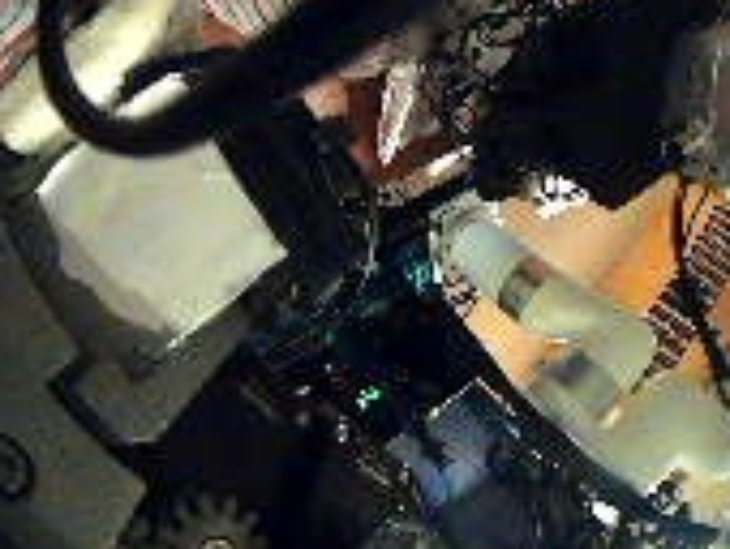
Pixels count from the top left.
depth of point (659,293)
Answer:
3.49m.
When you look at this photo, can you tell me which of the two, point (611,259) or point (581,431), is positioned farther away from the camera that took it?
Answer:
Point (611,259).
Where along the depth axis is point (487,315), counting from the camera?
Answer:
2.56m.
